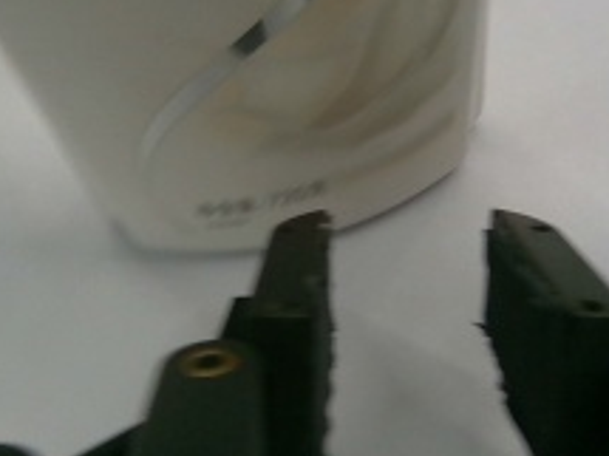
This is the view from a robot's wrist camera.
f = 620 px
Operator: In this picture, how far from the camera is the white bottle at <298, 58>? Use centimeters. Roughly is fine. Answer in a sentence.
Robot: Measured from the camera, the white bottle at <298, 58> is 11cm away.
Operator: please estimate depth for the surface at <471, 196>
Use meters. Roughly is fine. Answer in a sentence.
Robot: The surface at <471, 196> has a depth from the camera of 0.16m.
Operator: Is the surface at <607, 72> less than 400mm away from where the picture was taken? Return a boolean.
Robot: True
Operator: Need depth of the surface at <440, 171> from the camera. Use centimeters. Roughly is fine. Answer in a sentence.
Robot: Seen from the camera, the surface at <440, 171> lies at a depth of 15cm.
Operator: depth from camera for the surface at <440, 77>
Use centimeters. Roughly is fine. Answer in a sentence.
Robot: Seen from the camera, the surface at <440, 77> lies at a depth of 13cm.
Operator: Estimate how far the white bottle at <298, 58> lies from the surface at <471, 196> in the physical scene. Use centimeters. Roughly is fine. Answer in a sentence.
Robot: Measured point to point, the surface at <471, 196> and the white bottle at <298, 58> are 7cm apart.
